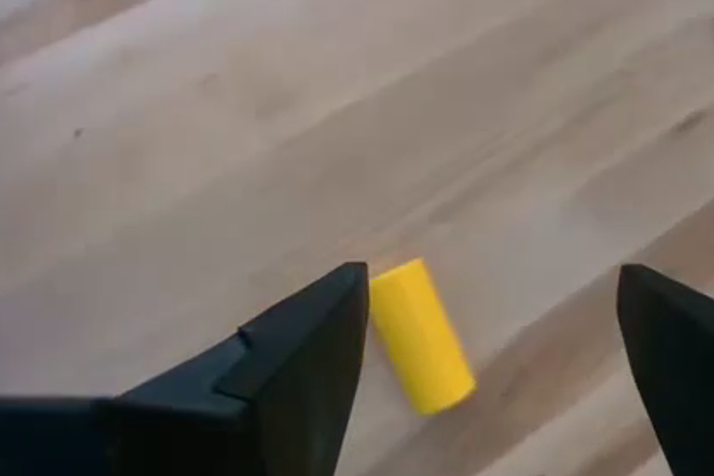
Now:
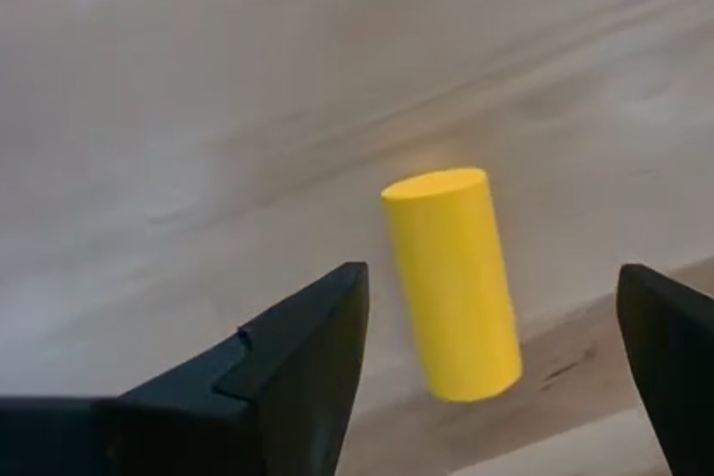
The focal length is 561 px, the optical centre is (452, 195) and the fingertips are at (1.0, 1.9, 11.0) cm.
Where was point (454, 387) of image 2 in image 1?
[426, 404]
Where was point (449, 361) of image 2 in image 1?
[421, 385]
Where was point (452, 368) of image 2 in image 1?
[424, 393]
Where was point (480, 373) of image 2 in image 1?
[444, 388]
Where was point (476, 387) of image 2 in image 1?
[442, 399]
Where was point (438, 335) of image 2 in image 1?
[411, 369]
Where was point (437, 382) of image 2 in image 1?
[415, 406]
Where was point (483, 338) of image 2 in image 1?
[441, 363]
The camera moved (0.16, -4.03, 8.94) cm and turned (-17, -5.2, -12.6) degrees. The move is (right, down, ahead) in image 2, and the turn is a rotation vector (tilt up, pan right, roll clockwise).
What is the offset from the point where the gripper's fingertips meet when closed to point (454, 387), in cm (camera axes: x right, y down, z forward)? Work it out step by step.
Match in image 1: (426, 404)
Lens distortion: small
Corrected for the turn = (426, 404) rotated by (17, 5.2, 12.6) degrees = (452, 225)
Shift in y = 225 − 387 = -162 px
Pixels from centre = 225 − 195 = 30 px
Depth = (focal length × move down − pixels from centre × move ahead) ÷ shift = (561 × (-4.03) − 30 × 8.94) ÷ (-162) = (-2260.83 − 268.2) ÷ (-162) = -2529.03 ÷ (-162) = 15.6 cm
Right of the camera = (x − centre x) × depth ÷ focal length = (454 − 452) × 15.6 ÷ 561 = 0.1 cm
Down from the camera = (y − centre y) × depth ÷ focal length = (387 − 195) × 15.6 ÷ 561 = 5.3 cm
From the fingertips = (right, down, depth) − fingertips = (0.1, 5.3, 15.6) − (1.0, 1.9, 11.0) = (-0.9, 3.4, 4.6) cm
Between the fingers? no
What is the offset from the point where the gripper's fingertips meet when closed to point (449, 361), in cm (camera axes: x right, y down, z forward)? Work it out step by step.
Match in image 1: (421, 385)
Lens distortion: small
Corrected for the turn = (421, 385) rotated by (17, 5.2, 12.6) degrees = (451, 207)
Shift in y = 207 − 361 = -154 px
Pixels from centre = 207 − 195 = 12 px
Depth = (focal length × move down − pixels from centre × move ahead) ÷ shift = (561 × (-4.03) − 12 × 8.94) ÷ (-154) = (-2260.83 − 107.28) ÷ (-154) = -2368.11 ÷ (-154) = 15.4 cm
Right of the camera = (x − centre x) × depth ÷ focal length = (449 − 452) × 15.4 ÷ 561 = -0.1 cm
Down from the camera = (y − centre y) × depth ÷ focal length = (361 − 195) × 15.4 ÷ 561 = 4.6 cm
From the fingertips = (right, down, depth) − fingertips = (-0.1, 4.6, 15.4) − (1.0, 1.9, 11.0) = (-1.1, 2.7, 4.4) cm
Between the fingers? no
